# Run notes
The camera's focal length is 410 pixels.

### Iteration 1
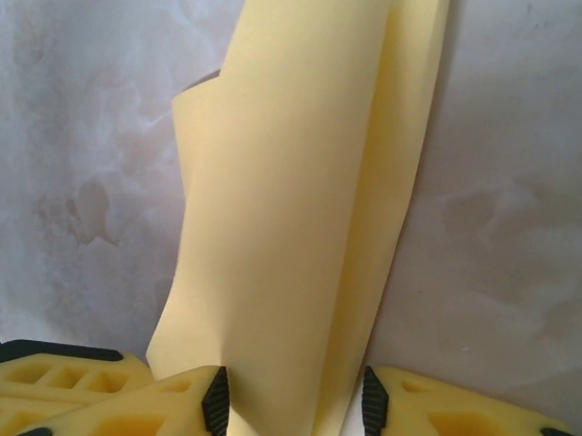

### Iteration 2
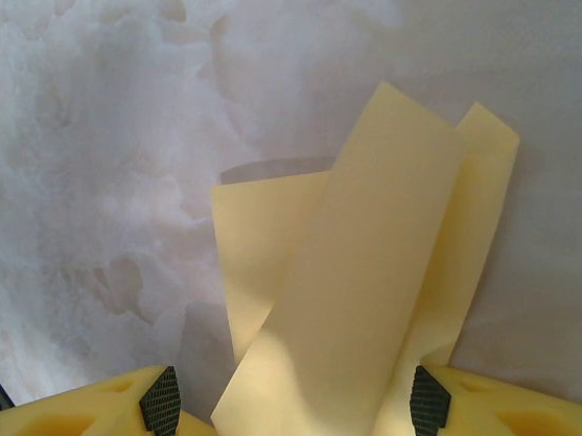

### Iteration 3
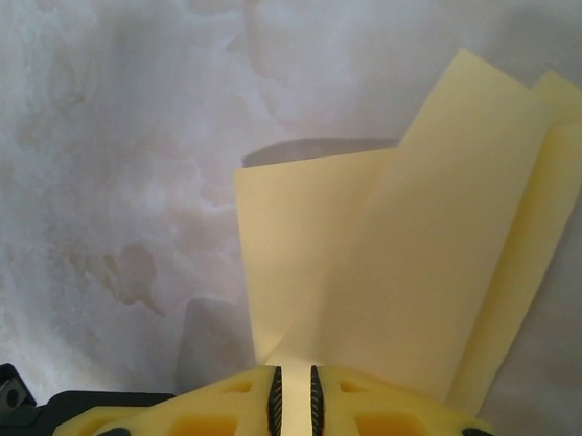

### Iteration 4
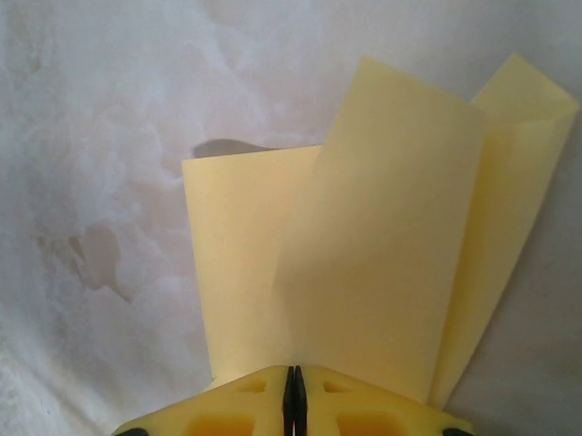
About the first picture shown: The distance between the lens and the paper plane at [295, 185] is 93 millimetres.
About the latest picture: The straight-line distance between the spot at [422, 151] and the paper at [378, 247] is 19 millimetres.
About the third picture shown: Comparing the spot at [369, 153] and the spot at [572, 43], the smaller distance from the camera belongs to the spot at [572, 43].
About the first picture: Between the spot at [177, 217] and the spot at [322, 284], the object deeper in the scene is the spot at [177, 217].
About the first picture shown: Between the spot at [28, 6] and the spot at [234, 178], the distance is 157 millimetres.
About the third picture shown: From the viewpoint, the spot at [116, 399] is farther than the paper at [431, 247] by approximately 45 millimetres.
